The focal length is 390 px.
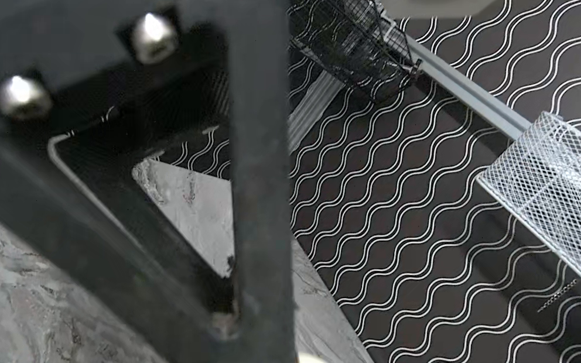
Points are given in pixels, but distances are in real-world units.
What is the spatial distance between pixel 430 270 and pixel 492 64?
0.335 m

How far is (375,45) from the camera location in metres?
0.783

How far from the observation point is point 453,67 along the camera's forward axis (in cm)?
72.0

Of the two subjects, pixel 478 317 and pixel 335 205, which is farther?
pixel 335 205

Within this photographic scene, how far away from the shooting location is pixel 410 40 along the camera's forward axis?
736 mm

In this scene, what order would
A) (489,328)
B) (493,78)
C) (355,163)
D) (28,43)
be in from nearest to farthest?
1. (28,43)
2. (489,328)
3. (493,78)
4. (355,163)

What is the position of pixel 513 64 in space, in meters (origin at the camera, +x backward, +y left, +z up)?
(-0.663, -0.351, 0.175)

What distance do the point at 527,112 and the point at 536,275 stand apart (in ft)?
0.754

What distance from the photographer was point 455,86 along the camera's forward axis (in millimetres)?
678

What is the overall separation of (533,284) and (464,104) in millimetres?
287

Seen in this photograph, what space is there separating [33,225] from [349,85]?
0.737 meters

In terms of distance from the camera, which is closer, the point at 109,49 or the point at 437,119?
the point at 109,49

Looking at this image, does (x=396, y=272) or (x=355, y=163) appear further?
(x=355, y=163)

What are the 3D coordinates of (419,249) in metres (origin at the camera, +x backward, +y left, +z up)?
(-0.694, -0.216, -0.109)

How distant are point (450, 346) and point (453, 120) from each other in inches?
13.72

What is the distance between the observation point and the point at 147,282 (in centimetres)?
6.4

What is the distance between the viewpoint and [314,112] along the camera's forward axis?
2.861 feet

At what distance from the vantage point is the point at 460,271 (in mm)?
650

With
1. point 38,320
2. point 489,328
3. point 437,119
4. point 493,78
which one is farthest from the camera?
point 437,119

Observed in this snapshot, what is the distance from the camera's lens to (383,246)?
0.732m

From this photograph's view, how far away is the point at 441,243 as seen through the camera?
0.676 metres

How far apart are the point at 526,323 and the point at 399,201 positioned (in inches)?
10.01

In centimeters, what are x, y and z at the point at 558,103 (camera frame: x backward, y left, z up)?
(-61.6, -39.0, 10.7)
